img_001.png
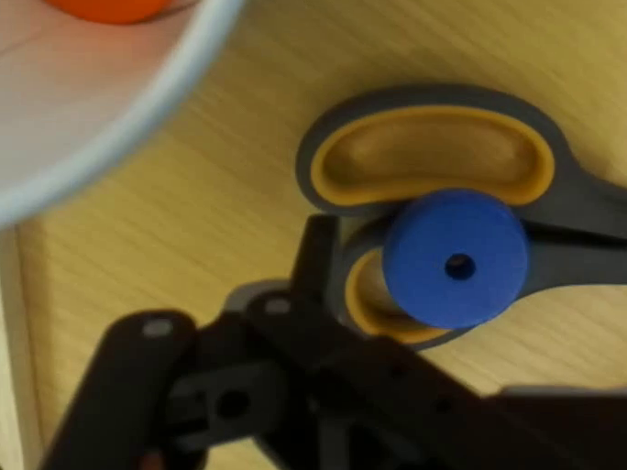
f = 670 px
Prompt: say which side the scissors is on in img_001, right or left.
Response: Right.

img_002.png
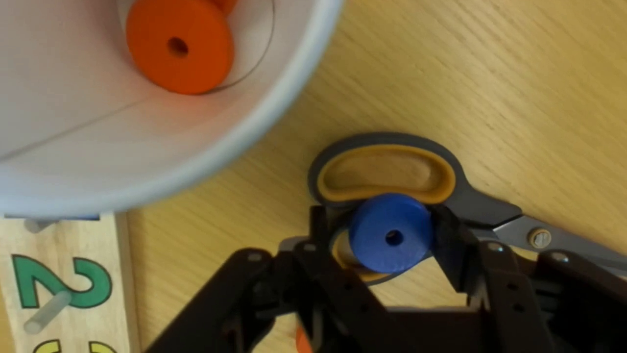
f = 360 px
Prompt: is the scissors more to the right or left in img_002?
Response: Right.

